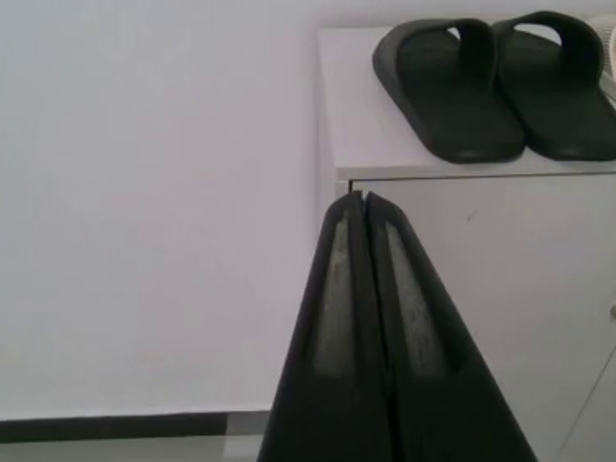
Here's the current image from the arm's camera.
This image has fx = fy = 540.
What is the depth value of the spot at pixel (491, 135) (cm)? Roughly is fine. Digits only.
28
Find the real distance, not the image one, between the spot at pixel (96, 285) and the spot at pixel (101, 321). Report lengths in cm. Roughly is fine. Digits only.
6
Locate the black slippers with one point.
(503, 83)
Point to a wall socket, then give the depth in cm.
not in the image
